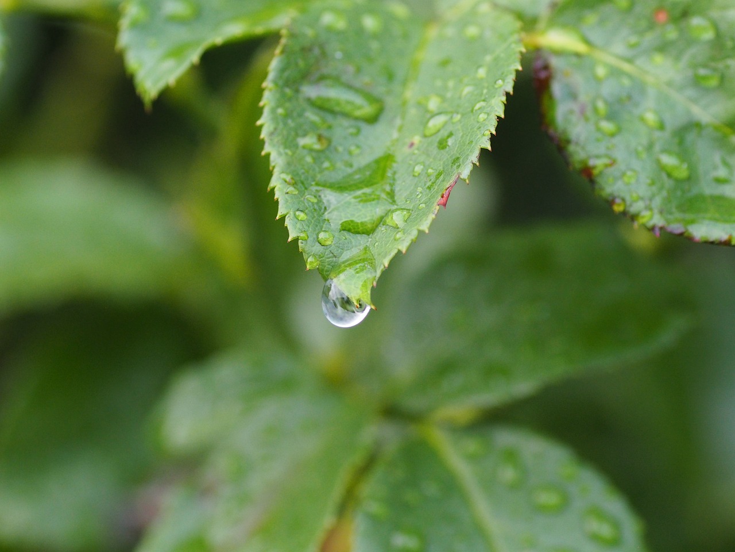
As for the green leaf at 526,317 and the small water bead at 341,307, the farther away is the green leaf.
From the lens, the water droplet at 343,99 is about 9.9 centimeters away.
